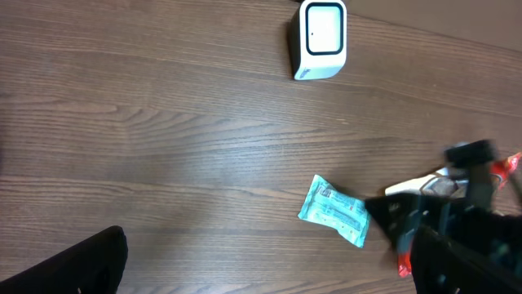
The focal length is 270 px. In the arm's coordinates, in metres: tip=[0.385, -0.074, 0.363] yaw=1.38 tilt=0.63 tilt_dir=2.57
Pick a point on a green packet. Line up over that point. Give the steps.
Green packet: at (330, 209)
Going straight down, the gripper lands at: (204, 193)
Error right in the image: about 0.232 m
Error up in the image: about -0.027 m
Image right, in the arm's axes = (cos(yaw), sin(yaw)) = (cos(1.38), sin(1.38)) = (0.190, 0.982)
Image up, in the arm's axes = (-sin(yaw), cos(yaw)) = (-0.982, 0.190)
Move = error right * image right + error up * image up = 0.232 * (0.190, 0.982) + (-0.027) * (-0.982, 0.190) = (0.071, 0.223) m
Goal = tip + move = (0.385, -0.074) + (0.071, 0.223) = (0.456, 0.149) m
Length of the move = sqrt(0.071^2 + 0.223^2) = 0.234 m
Lined up to begin with (within 0.02 m)? 0.234 >= 0.02, so no
